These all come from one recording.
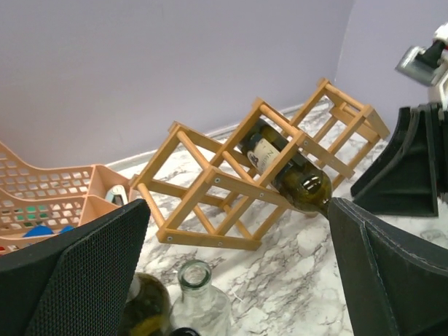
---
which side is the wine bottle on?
Left.
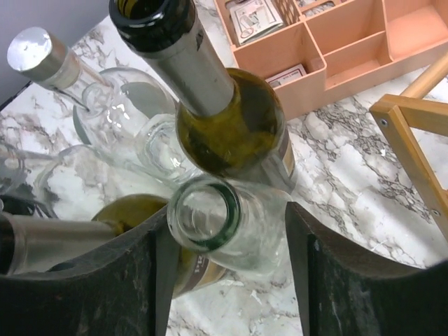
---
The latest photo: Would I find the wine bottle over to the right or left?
Left.
